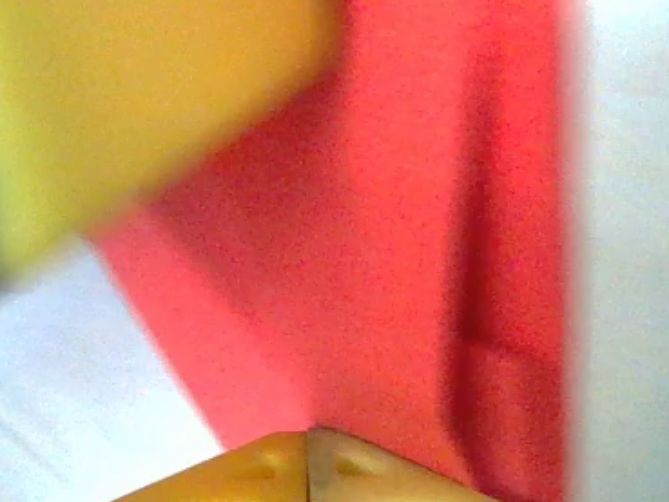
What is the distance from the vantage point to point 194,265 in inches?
4.27

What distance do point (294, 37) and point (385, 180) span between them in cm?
1.8

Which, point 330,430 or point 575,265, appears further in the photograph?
point 330,430

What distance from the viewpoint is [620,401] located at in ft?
0.225

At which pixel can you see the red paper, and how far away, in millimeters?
[448, 142], 68 millimeters

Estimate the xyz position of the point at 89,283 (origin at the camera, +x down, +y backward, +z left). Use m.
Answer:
(0.006, -0.139, 0.048)

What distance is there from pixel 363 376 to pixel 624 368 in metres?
0.033

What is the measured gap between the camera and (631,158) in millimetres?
59

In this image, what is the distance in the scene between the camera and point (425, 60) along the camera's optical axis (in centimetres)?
6.7

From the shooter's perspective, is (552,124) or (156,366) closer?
(552,124)

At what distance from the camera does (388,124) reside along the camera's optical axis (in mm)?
72

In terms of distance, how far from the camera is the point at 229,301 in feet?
0.347

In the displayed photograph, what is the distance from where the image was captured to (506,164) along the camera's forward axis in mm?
66

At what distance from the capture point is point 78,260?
138 mm

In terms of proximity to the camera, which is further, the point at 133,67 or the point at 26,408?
the point at 26,408

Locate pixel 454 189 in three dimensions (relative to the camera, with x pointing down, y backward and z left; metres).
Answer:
(-0.006, -0.070, -0.012)

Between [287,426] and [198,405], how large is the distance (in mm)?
24
